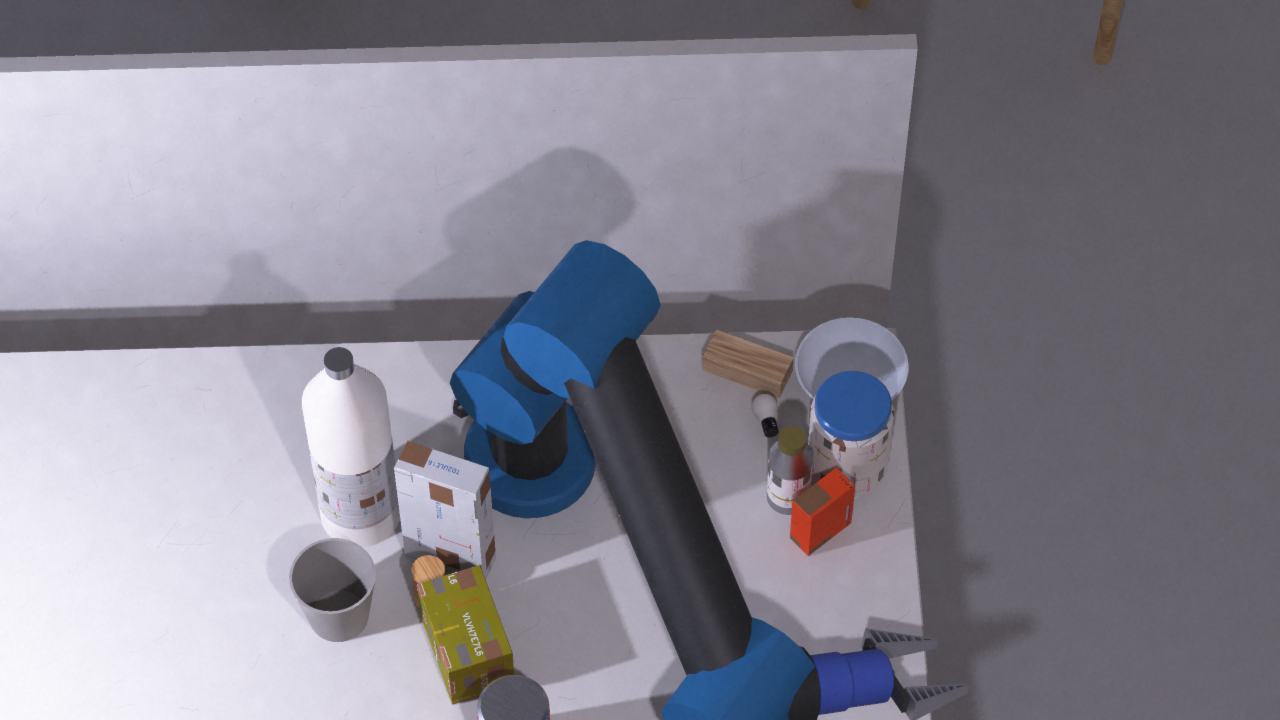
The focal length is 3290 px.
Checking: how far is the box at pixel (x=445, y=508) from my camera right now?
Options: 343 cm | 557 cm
343 cm
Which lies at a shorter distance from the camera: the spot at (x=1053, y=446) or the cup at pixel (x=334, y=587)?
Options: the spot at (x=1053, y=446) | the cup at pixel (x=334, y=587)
the cup at pixel (x=334, y=587)
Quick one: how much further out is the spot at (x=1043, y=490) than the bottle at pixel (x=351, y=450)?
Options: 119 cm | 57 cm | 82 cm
119 cm
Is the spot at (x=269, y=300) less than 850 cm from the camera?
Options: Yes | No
Yes
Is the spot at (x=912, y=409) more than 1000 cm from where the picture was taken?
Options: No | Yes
No
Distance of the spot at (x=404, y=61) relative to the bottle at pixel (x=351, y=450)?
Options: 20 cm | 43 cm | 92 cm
43 cm
